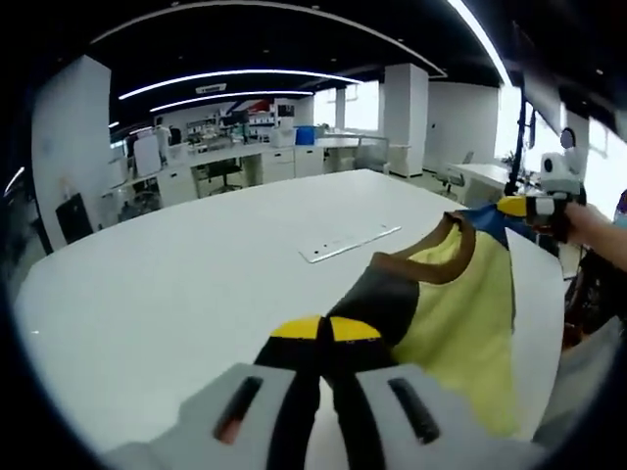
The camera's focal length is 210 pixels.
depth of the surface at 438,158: 4.48 meters.
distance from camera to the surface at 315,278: 0.40 meters.
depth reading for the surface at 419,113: 3.72 meters.
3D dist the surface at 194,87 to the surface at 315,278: 6.63 meters.
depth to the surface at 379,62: 3.56 meters.
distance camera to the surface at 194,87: 4.00 meters.
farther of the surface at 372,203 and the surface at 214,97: The surface at 214,97.
